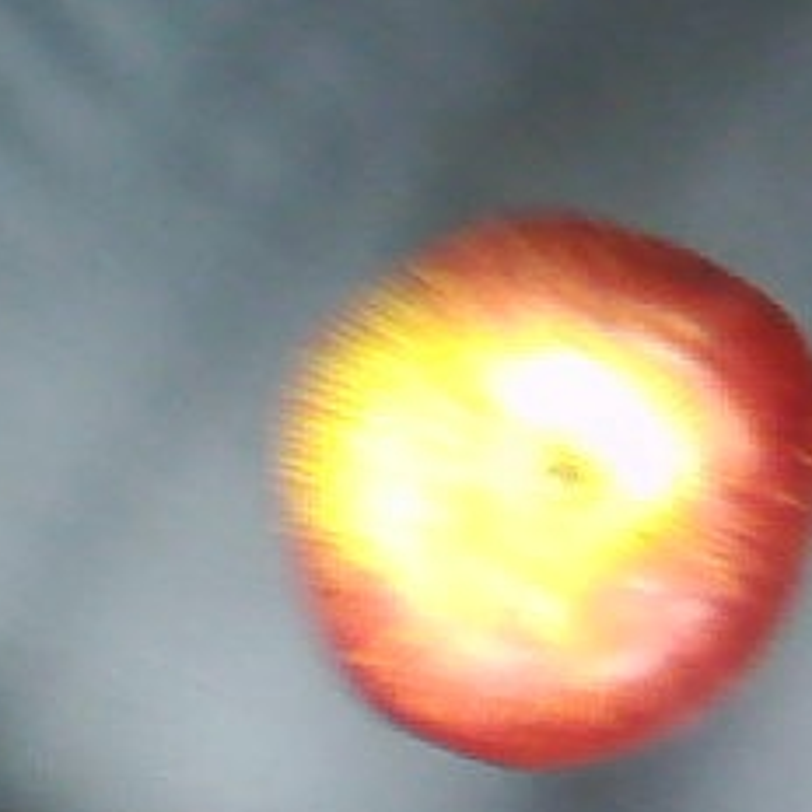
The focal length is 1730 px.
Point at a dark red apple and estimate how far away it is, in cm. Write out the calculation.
Pixel: (565, 442)
Edge pixels: (441, 743), (644, 237)
Apparent span = √((644 − 441)² + (743 − 237)²) = 545 px
True span ≈ 7.2 cm
Distance = focal length × true span / apparent span = 1730 × 7.2 / 545 = 22.9 cm
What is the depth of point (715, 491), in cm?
21.6
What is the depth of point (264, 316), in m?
0.288
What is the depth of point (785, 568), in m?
0.225
